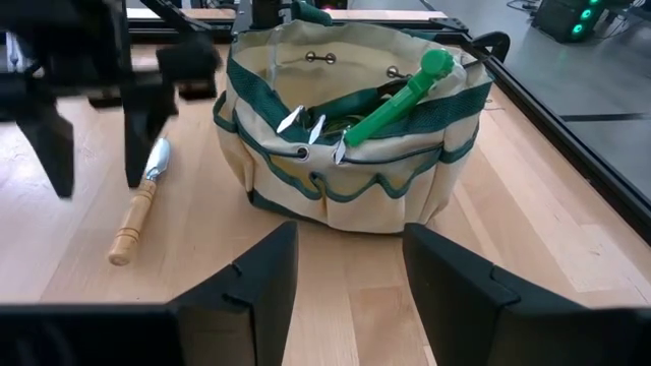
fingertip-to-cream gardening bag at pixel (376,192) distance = 0.13 m.
